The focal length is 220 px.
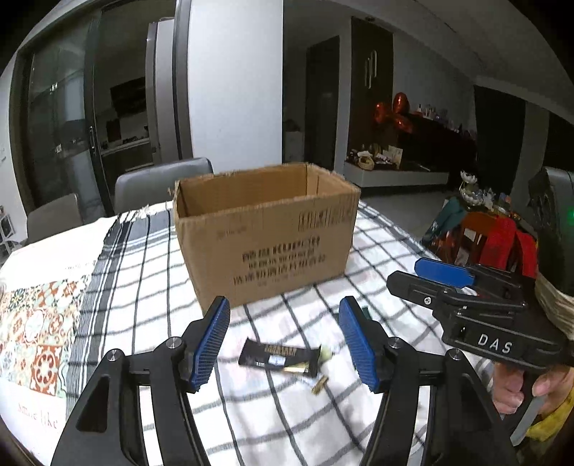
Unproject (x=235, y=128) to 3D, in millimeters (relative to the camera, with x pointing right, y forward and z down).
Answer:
(-304, 1225, -723)

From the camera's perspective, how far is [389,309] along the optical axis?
0.965ft

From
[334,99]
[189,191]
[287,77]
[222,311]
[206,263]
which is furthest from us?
[287,77]

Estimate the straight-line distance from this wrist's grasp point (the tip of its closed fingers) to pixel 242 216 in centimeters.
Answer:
12.1

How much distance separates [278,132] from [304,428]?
1496 mm

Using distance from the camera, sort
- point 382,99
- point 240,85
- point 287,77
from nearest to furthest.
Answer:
point 240,85 → point 382,99 → point 287,77

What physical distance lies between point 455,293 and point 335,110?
9.643ft

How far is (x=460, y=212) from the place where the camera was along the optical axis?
47.0 cm

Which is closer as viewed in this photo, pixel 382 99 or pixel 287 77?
pixel 382 99

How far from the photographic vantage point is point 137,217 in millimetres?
541

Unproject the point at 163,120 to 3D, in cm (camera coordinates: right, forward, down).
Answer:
(-81.8, 115.2, -82.8)

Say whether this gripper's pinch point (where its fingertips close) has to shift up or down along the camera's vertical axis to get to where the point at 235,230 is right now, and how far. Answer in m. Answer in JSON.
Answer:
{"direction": "up", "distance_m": 0.049}

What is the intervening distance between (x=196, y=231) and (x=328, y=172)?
226mm

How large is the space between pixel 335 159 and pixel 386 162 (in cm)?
69.5

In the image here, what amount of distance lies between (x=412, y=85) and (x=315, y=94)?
4.799ft

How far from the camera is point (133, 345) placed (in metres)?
0.229

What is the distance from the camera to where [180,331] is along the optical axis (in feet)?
0.855

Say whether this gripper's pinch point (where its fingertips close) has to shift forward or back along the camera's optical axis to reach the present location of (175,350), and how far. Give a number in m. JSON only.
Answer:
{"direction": "back", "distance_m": 0.062}

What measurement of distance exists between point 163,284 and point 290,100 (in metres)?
3.678

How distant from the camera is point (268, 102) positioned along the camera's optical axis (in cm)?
119.4

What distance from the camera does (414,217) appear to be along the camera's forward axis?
213.4 centimetres

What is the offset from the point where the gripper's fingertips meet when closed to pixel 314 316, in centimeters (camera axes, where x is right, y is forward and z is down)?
(4.1, 16.1, 6.5)

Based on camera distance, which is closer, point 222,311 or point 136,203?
point 222,311

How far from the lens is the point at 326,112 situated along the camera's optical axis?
8.552 feet

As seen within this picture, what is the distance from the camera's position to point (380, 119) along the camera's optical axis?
84.45 inches

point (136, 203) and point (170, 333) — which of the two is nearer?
point (170, 333)

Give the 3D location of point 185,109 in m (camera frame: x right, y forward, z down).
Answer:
(-0.590, 1.045, -0.801)
